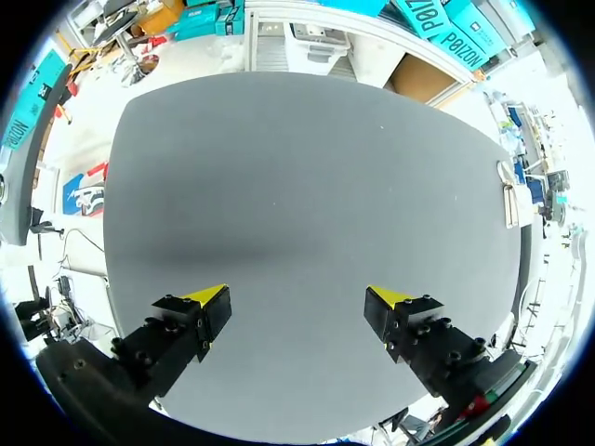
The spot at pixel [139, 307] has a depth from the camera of eighteen centimetres.
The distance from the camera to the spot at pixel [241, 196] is twenty-two centimetres.
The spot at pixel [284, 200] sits twenty-three centimetres from the camera.
